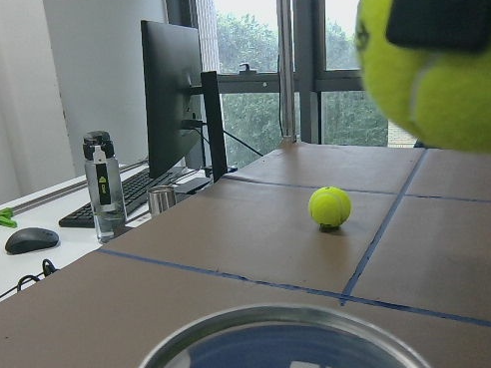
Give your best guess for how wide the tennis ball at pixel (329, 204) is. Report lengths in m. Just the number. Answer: 0.07
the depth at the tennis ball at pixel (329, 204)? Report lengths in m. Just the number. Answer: 0.73
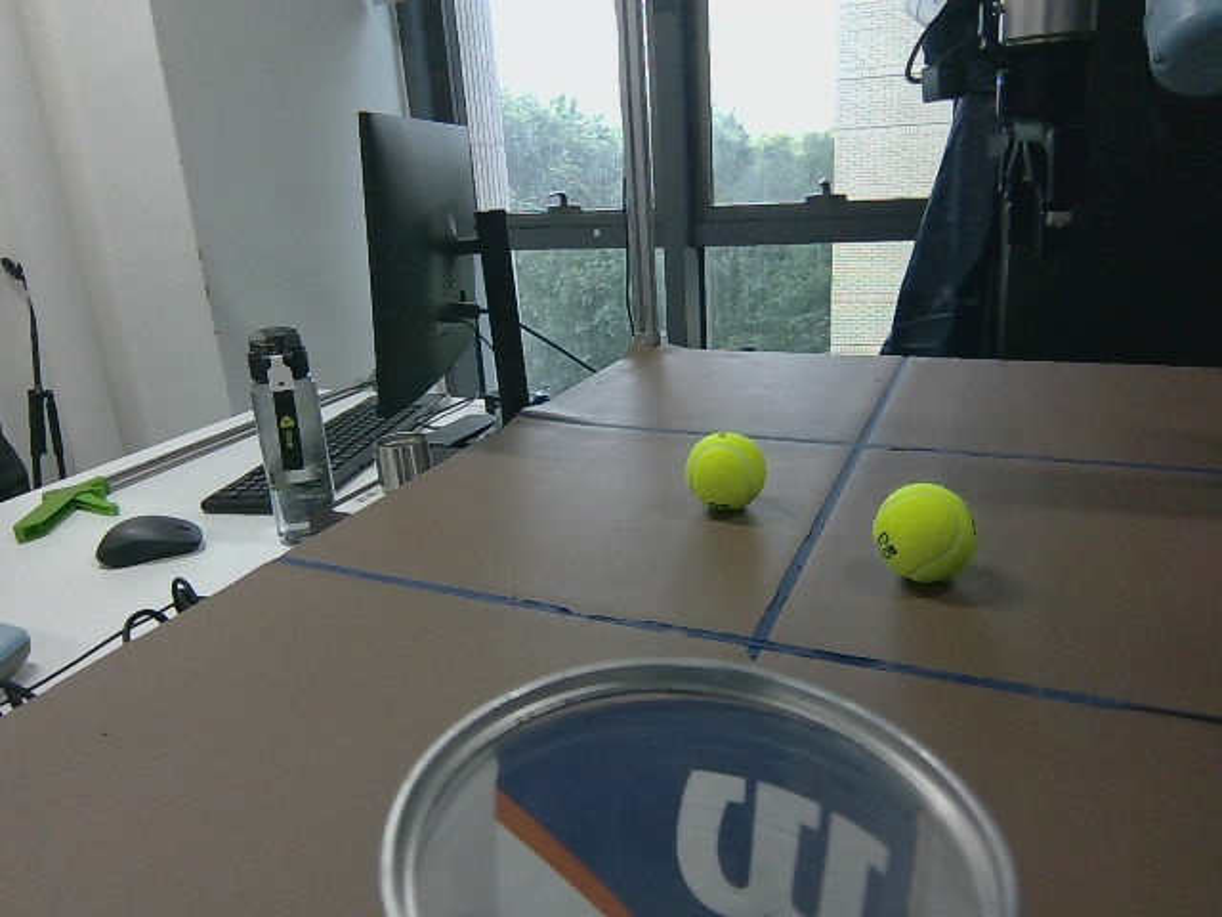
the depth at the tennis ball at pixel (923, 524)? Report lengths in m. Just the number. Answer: 0.59
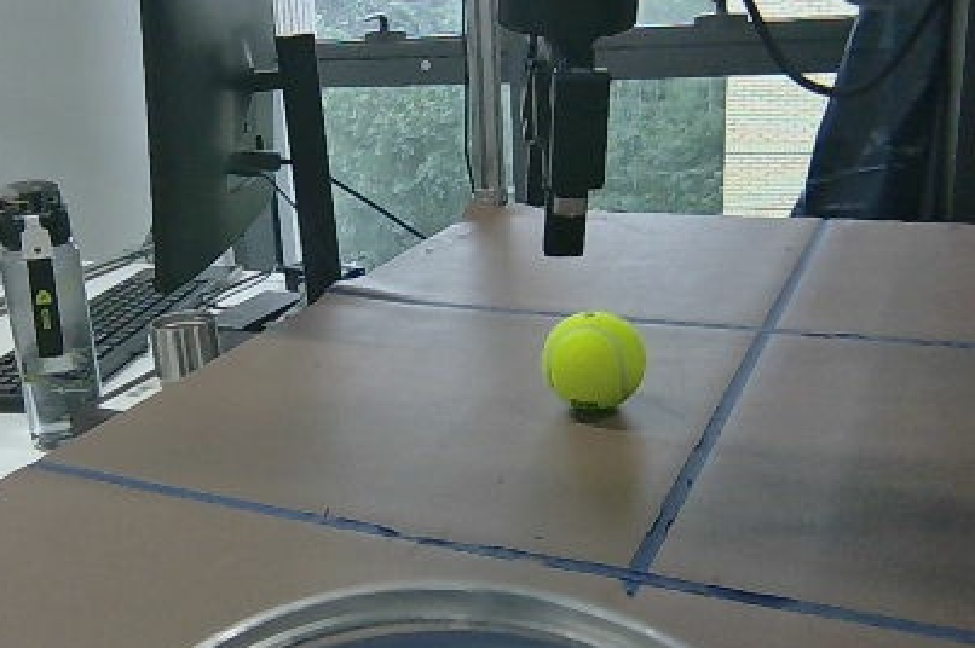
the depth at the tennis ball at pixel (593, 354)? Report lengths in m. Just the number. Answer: 0.73
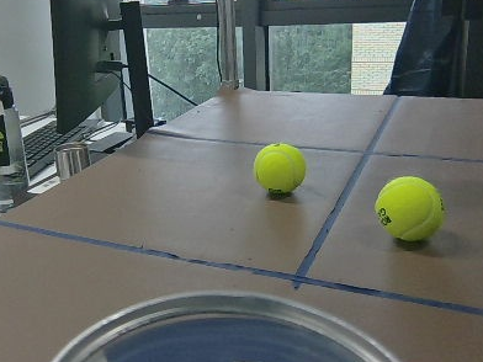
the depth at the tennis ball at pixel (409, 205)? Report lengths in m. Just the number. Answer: 0.59
